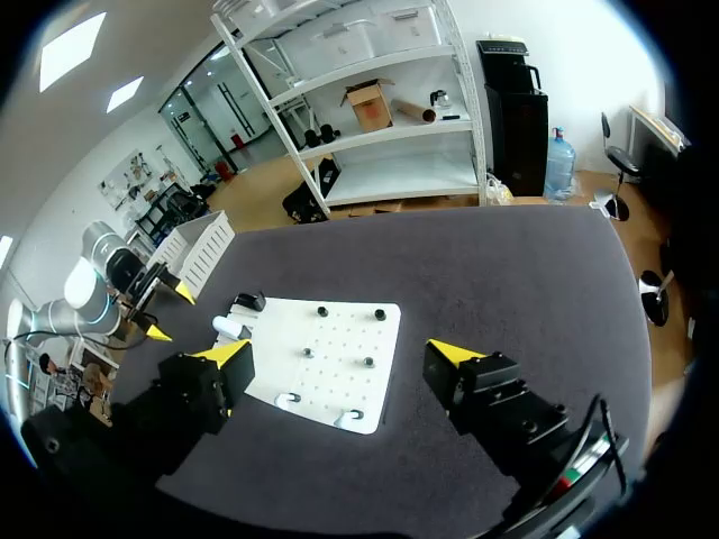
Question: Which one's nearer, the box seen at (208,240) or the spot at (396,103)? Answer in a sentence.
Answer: Of the box seen at (208,240) and the spot at (396,103), the shallower in depth is the box seen at (208,240).

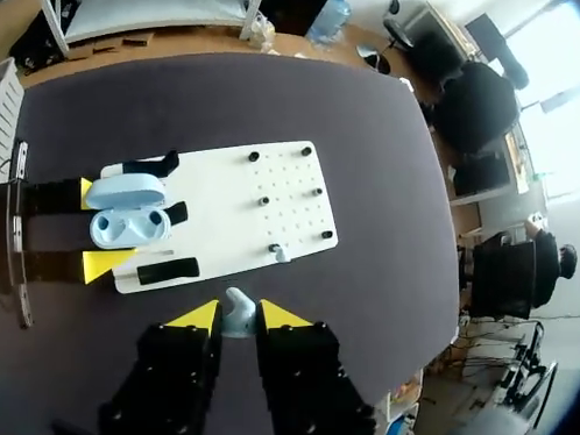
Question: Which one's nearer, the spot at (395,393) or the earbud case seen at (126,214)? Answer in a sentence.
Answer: Of the spot at (395,393) and the earbud case seen at (126,214), the shallower in depth is the earbud case seen at (126,214).

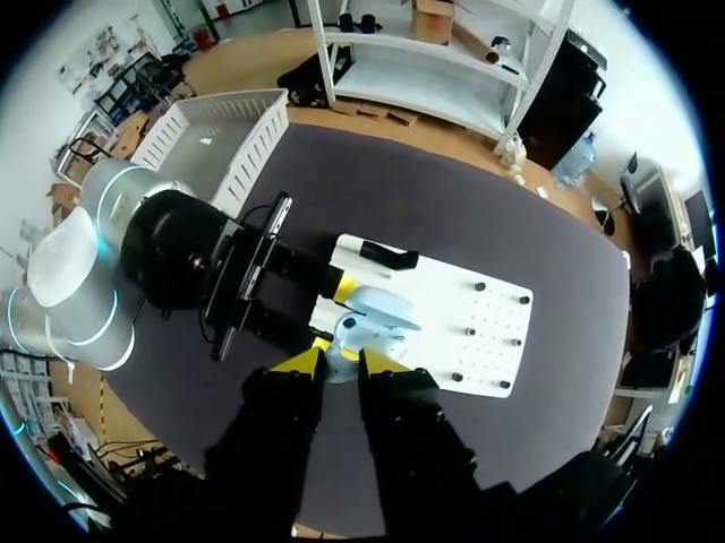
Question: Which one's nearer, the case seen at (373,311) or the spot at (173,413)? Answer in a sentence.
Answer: Of the case seen at (373,311) and the spot at (173,413), the shallower in depth is the case seen at (373,311).

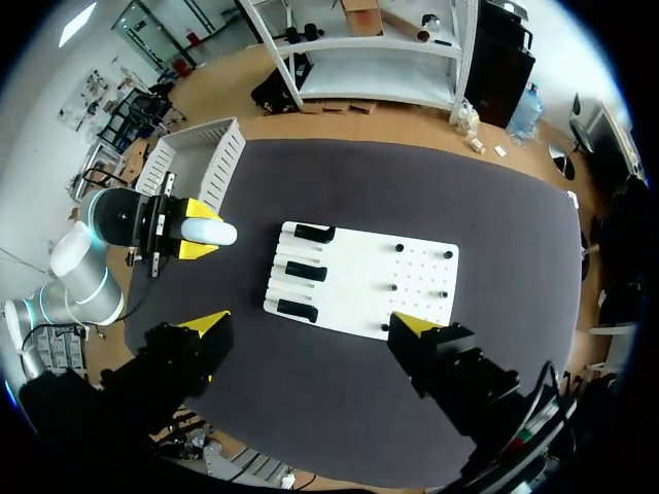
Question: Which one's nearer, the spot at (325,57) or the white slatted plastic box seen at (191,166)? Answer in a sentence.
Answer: Of the spot at (325,57) and the white slatted plastic box seen at (191,166), the shallower in depth is the white slatted plastic box seen at (191,166).

